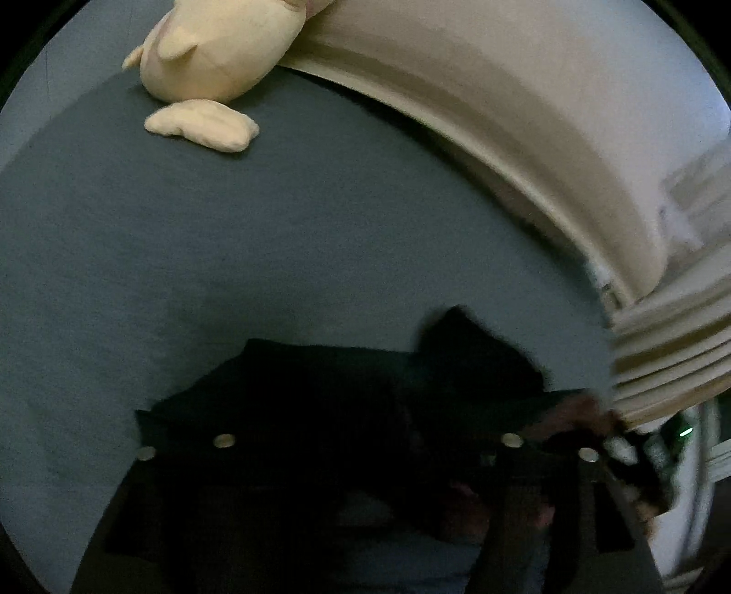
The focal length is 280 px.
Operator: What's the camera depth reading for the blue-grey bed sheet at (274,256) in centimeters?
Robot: 20.0
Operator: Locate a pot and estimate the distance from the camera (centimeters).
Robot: Can't see any pot.
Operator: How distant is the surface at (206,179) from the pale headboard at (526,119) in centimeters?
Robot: 43.0
